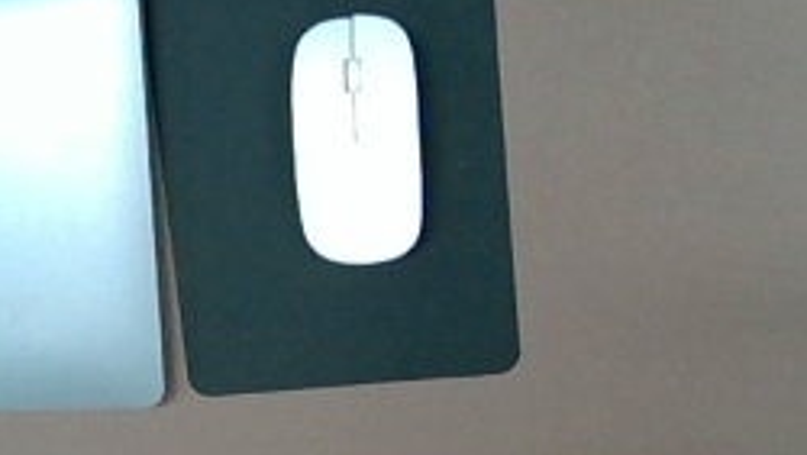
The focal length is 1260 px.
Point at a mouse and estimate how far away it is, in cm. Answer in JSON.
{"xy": [359, 172], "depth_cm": 57.8}
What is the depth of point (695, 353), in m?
0.600
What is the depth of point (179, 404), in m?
0.622
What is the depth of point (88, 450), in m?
0.629
